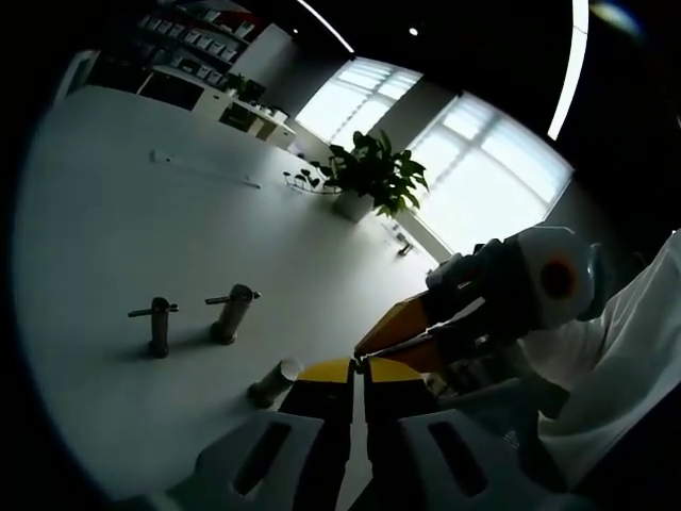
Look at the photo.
Query: How far back from the lens is the spot at pixel (438, 161)?
(A) 2.34 metres (B) 1.27 metres
Result: (A) 2.34 metres
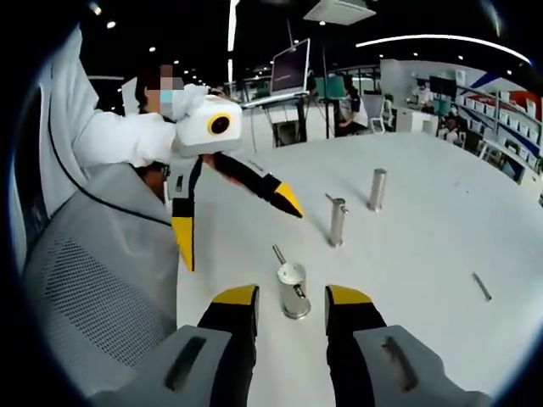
Query: How far back from the lens is the spot at pixel (297, 214)?
(A) 0.14 metres (B) 0.22 metres (C) 0.35 metres
Result: (B) 0.22 metres
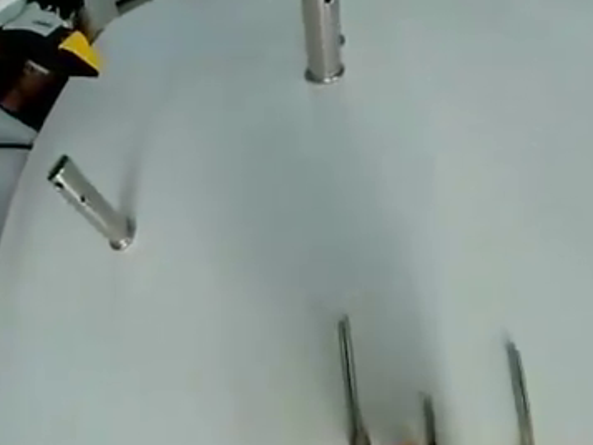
Query: How far back from the lens is the spot at pixel (171, 60)?
(A) 0.47 metres (B) 0.18 metres (C) 0.29 metres (D) 0.11 metres
Result: (C) 0.29 metres
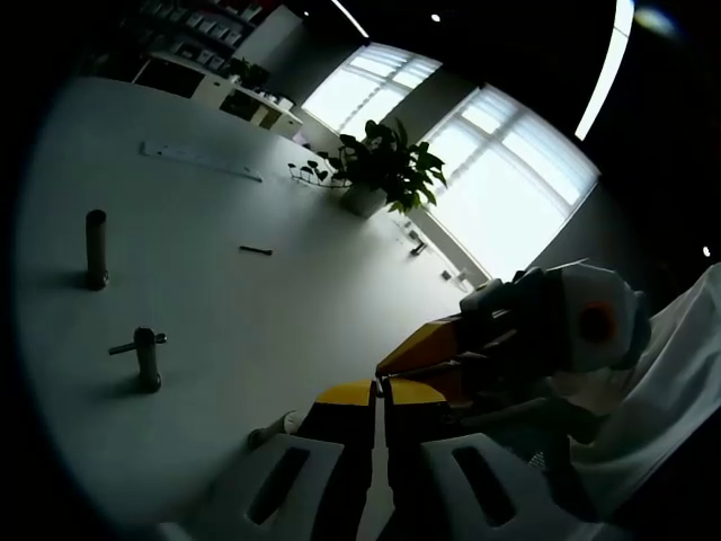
Query: How far back from the lens is the spot at pixel (435, 143)?
(A) 2.36 metres (B) 0.34 metres (C) 1.24 metres (D) 0.65 metres
Result: (A) 2.36 metres
